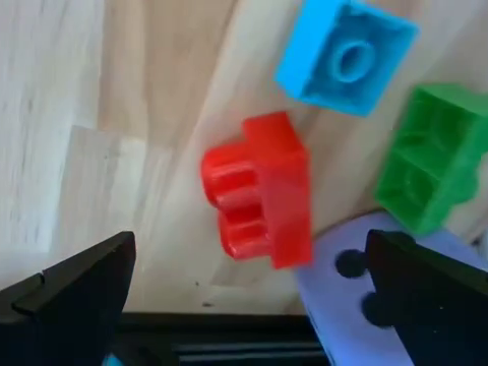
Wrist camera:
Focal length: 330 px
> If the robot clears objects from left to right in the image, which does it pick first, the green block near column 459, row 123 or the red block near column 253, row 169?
the red block
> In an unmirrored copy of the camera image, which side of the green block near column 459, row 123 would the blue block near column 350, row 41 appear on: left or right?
left
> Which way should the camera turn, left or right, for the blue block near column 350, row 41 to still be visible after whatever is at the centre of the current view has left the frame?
right
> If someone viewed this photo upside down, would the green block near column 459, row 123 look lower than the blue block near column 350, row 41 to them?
no
